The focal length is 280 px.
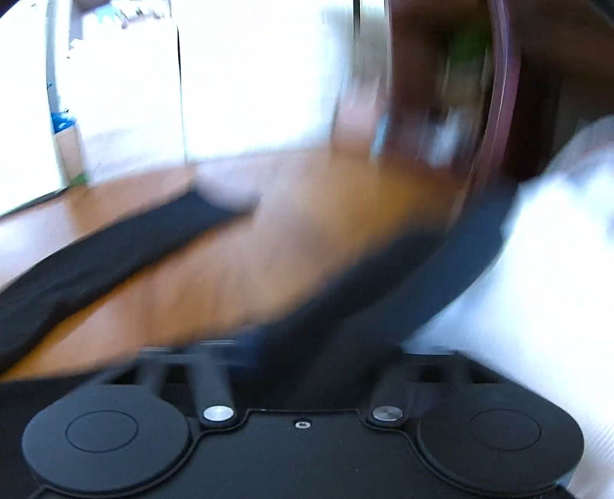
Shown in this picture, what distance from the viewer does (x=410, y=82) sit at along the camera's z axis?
71.0 cm

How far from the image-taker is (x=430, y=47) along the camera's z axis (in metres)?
0.64

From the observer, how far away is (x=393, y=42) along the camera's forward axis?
2.050 ft
